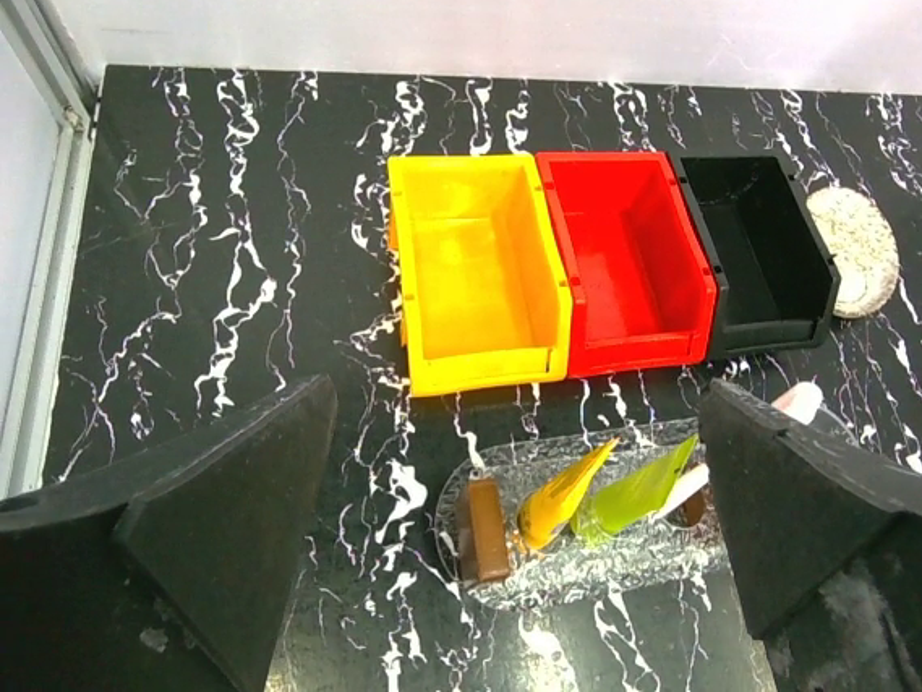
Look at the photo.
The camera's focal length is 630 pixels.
* **Euclidean distance to the tray @ x=553, y=582 from fingertips (cm):** 34.4
* **the yellow tube @ x=564, y=496 distance (gripper tips) (cm):** 19.2
* **tool tip to the brown block @ x=483, y=527 (cm):** 25.5
